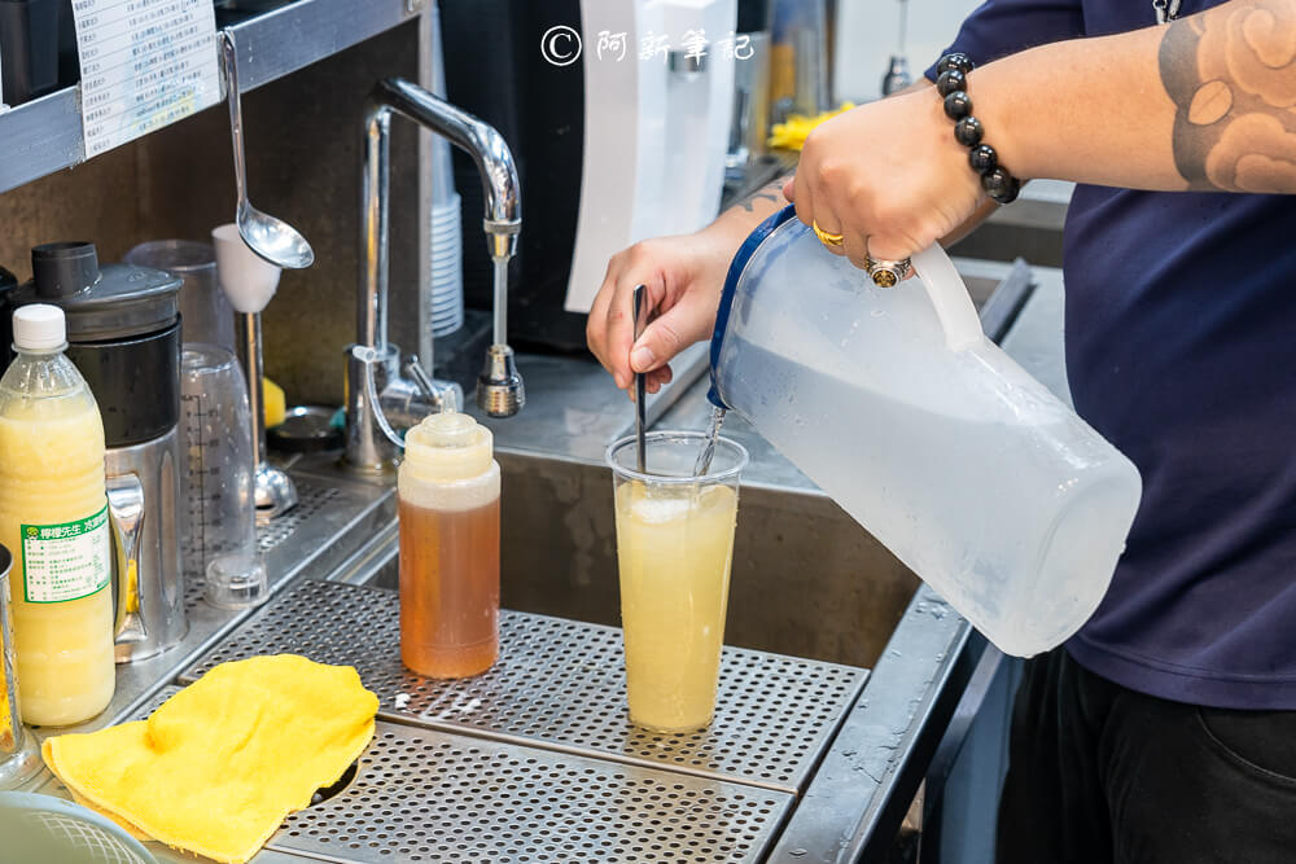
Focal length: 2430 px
the tall drinking glass located at column 673, row 574 / the perforated drip tray located at column 560, row 689 distance - 0.16 m
the tall drinking glass located at column 673, row 574 depth (from camera) - 1.51 m
range to the perforated drip tray located at column 560, row 689 - 1.62 m
farther item, the plastic pitcher located at column 925, row 433 vs the squeeze bottle with brown syrup located at column 449, row 548 - The squeeze bottle with brown syrup
